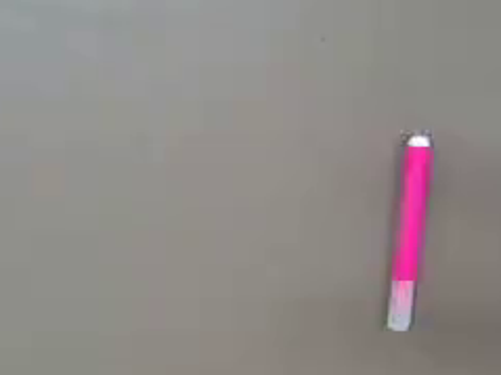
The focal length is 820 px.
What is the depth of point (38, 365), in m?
0.587
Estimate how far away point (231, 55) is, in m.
0.530
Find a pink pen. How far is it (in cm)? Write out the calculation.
Location: (409, 233)
Opposite edges: (398, 332), (421, 134)
Size in the image = √((421 - 398)² + (332 - 134)²) = 199 px
True size ≈ 13.5 cm
Distance from the camera = focal length · true size / size in the image = 820 · 13.5 / 199 = 55.6 cm
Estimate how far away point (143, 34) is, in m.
0.528
